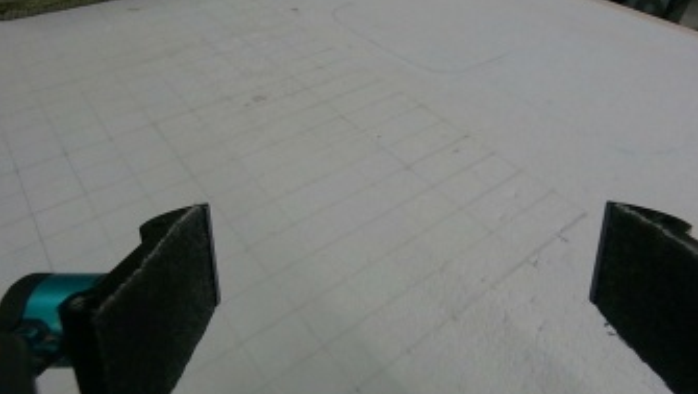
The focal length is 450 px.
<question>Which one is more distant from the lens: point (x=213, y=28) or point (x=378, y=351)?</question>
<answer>Point (x=213, y=28).</answer>
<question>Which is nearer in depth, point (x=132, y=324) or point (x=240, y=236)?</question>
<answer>Closer: point (x=132, y=324)</answer>
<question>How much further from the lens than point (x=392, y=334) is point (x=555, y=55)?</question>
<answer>Point (x=555, y=55) sits 17.1cm further back.</answer>
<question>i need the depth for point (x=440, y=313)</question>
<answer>17.8cm from the camera.</answer>
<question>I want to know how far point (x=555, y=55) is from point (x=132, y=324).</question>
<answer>roughly 35.6cm</answer>
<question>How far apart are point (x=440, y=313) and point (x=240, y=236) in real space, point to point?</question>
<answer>Straight line: 9.4cm.</answer>
